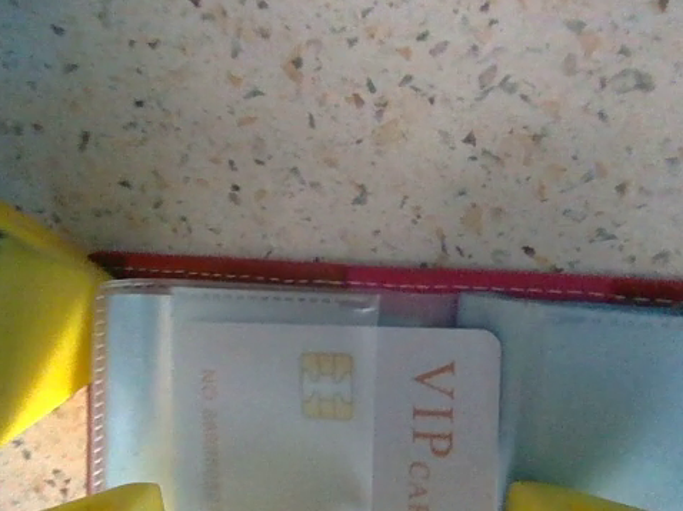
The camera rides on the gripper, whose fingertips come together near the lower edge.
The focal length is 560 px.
**Gripper fingertips — closer to the card holder near [437, 279] or the chip near [327, 384]?
A: the chip
B: the card holder**
A

**Find the depth of the credit card near [337, 497].
A: 9.5 centimetres
B: 19.9 centimetres**
A

